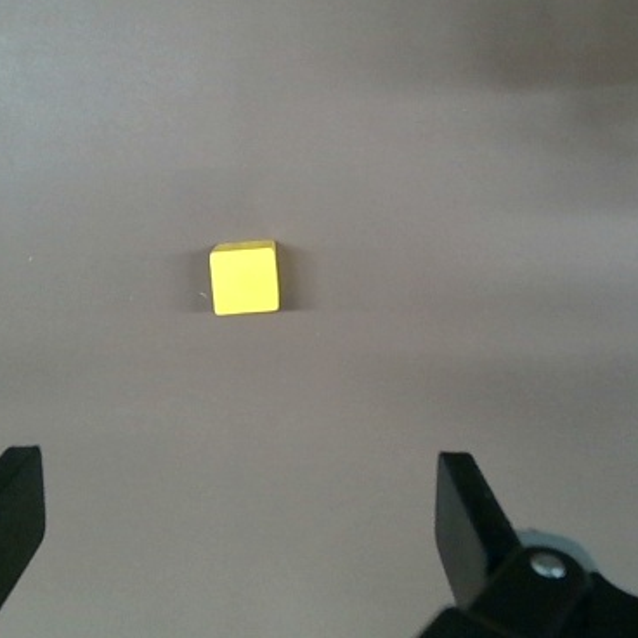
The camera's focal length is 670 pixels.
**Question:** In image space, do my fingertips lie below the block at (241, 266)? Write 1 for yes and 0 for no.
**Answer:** 1

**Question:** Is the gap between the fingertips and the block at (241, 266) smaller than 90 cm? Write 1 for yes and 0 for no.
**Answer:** 1

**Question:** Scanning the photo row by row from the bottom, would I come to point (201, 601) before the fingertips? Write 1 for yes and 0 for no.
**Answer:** 1

